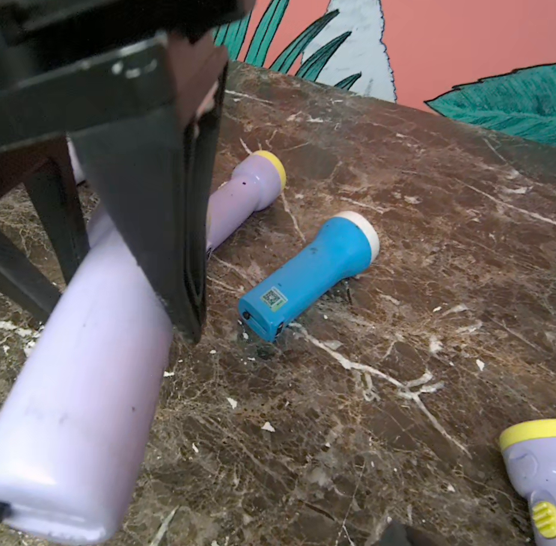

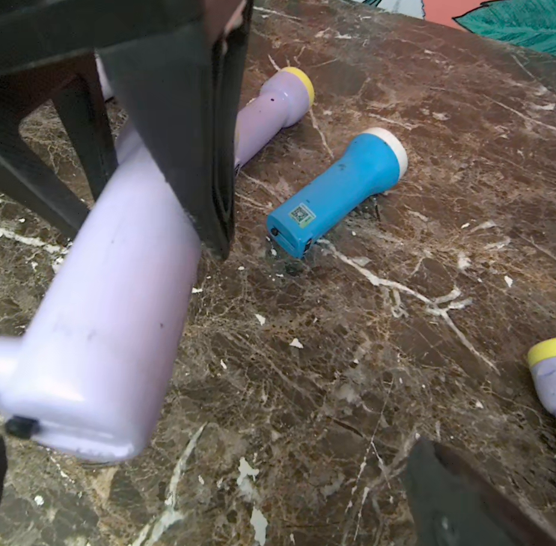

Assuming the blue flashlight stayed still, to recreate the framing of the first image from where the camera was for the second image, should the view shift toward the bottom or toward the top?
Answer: toward the top
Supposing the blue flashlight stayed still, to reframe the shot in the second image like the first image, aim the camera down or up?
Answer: up
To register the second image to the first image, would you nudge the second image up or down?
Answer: down
